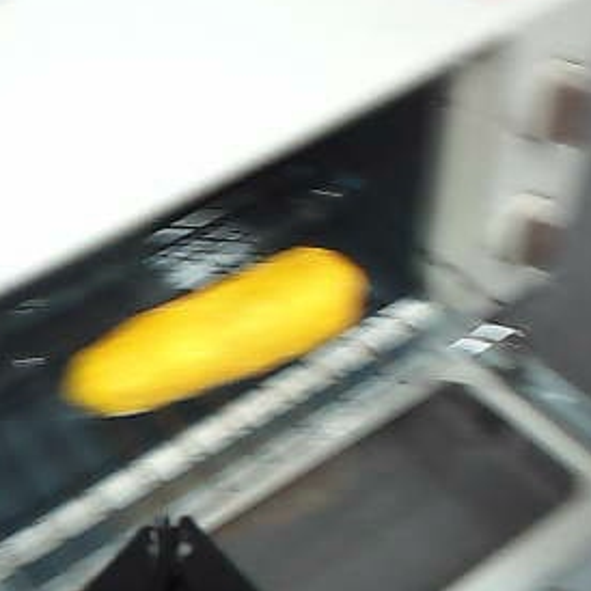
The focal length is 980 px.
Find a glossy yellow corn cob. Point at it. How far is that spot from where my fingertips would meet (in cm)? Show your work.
Where the fingertips would meet: at (177, 588), depth ≈ 12.3 cm
Glossy yellow corn cob: at (236, 328), depth ≈ 41.9 cm
Ahead = object depth − fingertip depth = 41.9 − 12.3 = 29.6 cm
Right of the fingertips ≈ 2.8 cm
Down from the fingertips ≈ -4.0 cm
Distance = √(ahead² + right² + down²) = √(29.6² + 2.8² + (-4.0)²) = 30.0 cm
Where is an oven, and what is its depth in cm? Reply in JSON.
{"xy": [309, 55], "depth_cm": 39.1}
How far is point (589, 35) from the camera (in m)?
0.42
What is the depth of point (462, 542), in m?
0.46
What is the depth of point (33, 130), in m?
0.39
